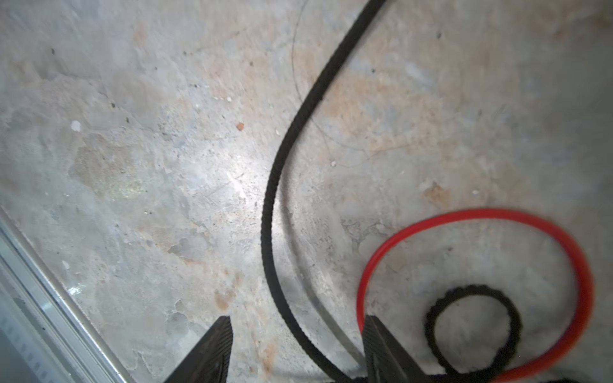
Q: Is point (225, 228) or point (475, 296) the nearer one?
A: point (475, 296)
Q: Is point (84, 279) or point (362, 68) the nearer one?
A: point (362, 68)
Q: Is point (247, 67) or point (295, 305) the nearer one?
A: point (247, 67)
Q: What depth would a depth sensor at the camera report for point (226, 183)? Round it.
A: 11 cm
Q: Taking depth into account, what's the distance between point (225, 228) and point (247, 67)? Round it.
A: 7 cm
